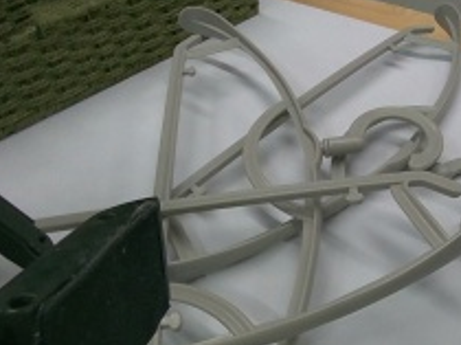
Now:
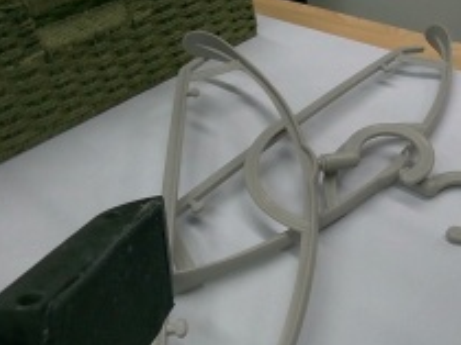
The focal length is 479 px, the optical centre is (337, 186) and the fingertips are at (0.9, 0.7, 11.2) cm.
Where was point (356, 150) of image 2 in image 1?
[361, 135]
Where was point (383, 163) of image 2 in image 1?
[391, 148]
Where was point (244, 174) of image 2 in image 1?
[244, 160]
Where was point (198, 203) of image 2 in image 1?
[200, 188]
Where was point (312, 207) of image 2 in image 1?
[315, 195]
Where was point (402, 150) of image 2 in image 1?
[413, 135]
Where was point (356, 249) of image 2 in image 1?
[363, 239]
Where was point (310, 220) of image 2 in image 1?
[313, 209]
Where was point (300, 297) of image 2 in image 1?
[301, 291]
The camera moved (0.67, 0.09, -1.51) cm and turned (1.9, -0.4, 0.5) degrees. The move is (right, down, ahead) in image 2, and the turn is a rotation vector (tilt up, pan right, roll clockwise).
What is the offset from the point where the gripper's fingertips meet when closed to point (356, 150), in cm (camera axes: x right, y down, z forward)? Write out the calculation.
Match in image 1: (361, 135)
Lens distortion: small, but the shift is too small to rely on once the turn is undone
Estimated depth ≈ 36.2 cm
Right of the camera = (x - centre x) * depth / focal length = (356 - 337) * 36.2 / 479 = 1.4 cm
Down from the camera = (y - centre y) * depth / focal length = (150 - 186) * 36.2 / 479 = -2.7 cm
From the fingertips = (right, down, depth) - fingertips = (1.4, -2.7, 36.2) - (0.9, 0.7, 11.2) = (0.5, -3.4, 25.0) cm
Is that point where the fingertips would close? no
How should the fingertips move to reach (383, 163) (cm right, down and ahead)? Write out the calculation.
Match in image 1: (391, 148)
Lens distortion: small
With the camera's turn undone = (391, 148) rotated by (-1.9, 0.4, -0.5) degrees = (394, 163)
Disparity in x = 394 - 383 = 11 px
Pixels from centre = 394 - 337 = 57 px
Depth = (focal length * move right - pixels from centre * move ahead) / disparity = (479 * 0.67 - 57 * (-1.51)) / 11 = (320.93 - (-86.07)) / 11 = 407 / 11 = 37.0 cm
Right of the camera = (x - centre x) * depth / focal length = (383 - 337) * 37.0 / 479 = 3.6 cm
Down from the camera = (y - centre y) * depth / focal length = (163 - 186) * 37.0 / 479 = -1.8 cm
From the fingertips = (right, down, depth) - fingertips = (3.6, -1.8, 37.0) - (0.9, 0.7, 11.2) = (2.7, -2.5, 25.8) cm
Is that point where the fingertips would close? no
